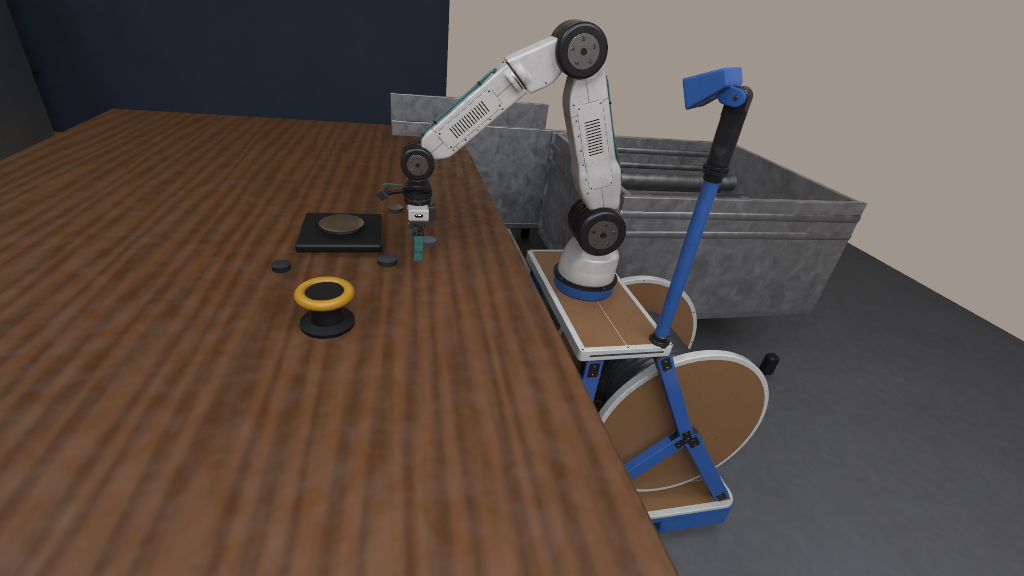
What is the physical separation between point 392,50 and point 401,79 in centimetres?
19.0

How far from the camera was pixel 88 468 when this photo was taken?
26.82 inches

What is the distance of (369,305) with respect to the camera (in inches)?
43.26

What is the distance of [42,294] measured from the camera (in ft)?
3.292

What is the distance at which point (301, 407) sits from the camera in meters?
0.819

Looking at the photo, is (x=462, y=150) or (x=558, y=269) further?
(x=462, y=150)

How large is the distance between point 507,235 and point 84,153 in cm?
154.0

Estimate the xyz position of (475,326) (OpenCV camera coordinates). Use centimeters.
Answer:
(-8.1, 8.6, 107.4)

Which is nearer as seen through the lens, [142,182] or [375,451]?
[375,451]

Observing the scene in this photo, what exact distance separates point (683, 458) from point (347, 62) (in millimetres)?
3194

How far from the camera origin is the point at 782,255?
2044 mm

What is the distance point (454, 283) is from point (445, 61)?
2735 millimetres

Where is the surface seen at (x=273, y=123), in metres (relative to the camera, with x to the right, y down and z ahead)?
(-1.136, -0.784, 2.302)

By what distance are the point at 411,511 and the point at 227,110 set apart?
351.3 centimetres

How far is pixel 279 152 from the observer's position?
76.67 inches

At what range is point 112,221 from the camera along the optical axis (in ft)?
4.278

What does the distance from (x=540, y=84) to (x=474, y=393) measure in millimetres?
669

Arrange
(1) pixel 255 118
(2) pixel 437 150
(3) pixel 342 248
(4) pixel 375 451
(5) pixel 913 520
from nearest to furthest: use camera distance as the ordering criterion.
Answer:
(4) pixel 375 451 < (2) pixel 437 150 < (3) pixel 342 248 < (5) pixel 913 520 < (1) pixel 255 118

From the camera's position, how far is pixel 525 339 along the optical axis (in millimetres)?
1053

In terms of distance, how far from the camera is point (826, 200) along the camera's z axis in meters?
2.139

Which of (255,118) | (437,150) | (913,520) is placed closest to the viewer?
(437,150)

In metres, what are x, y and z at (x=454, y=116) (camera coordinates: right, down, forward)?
(-0.126, -0.377, 1.062)

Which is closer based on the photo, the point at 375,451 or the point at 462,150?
the point at 375,451
